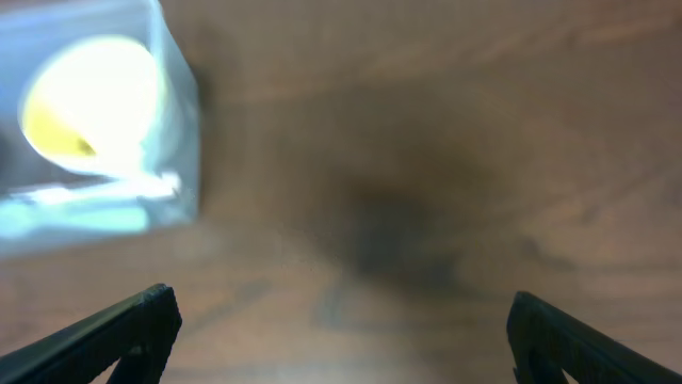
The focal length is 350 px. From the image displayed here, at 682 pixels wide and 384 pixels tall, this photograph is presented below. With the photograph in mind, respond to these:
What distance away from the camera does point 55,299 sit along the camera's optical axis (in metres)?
0.288

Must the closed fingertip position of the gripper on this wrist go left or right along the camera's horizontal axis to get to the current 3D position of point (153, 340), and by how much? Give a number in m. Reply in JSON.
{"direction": "left", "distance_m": 0.046}

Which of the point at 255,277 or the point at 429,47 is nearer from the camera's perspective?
the point at 255,277

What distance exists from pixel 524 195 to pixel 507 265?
63mm

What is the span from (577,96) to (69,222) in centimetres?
48.1

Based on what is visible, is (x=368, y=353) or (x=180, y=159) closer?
(x=368, y=353)

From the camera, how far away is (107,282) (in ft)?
0.952

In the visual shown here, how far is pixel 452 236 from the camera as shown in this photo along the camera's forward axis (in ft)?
0.925

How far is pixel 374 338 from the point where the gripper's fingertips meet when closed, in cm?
18.2

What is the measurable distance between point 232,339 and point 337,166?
0.166 m

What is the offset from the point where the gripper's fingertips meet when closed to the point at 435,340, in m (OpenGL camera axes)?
(0.072, -0.076, -0.159)

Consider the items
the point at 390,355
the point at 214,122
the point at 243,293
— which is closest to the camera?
the point at 390,355

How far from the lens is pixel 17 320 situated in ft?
0.932

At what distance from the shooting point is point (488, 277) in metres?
0.267

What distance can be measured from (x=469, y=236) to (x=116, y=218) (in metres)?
0.307

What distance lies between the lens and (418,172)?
1.004ft

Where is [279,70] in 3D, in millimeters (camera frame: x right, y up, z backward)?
(-61, 126, -363)

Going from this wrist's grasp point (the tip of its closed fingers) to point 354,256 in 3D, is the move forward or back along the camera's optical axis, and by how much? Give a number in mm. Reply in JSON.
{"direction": "forward", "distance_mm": 187}

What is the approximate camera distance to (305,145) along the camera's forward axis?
12.85 inches

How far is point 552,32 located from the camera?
35.3 cm

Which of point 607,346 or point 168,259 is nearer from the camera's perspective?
point 607,346

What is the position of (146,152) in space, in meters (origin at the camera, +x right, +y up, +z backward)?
(-0.143, 0.029, -0.258)

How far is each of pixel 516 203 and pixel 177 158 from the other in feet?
0.943

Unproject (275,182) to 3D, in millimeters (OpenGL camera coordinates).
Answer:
(-57, 7, -314)

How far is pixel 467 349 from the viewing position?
249 millimetres

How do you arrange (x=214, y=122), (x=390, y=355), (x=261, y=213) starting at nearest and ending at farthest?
(x=390, y=355)
(x=261, y=213)
(x=214, y=122)

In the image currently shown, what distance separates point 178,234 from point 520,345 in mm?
283
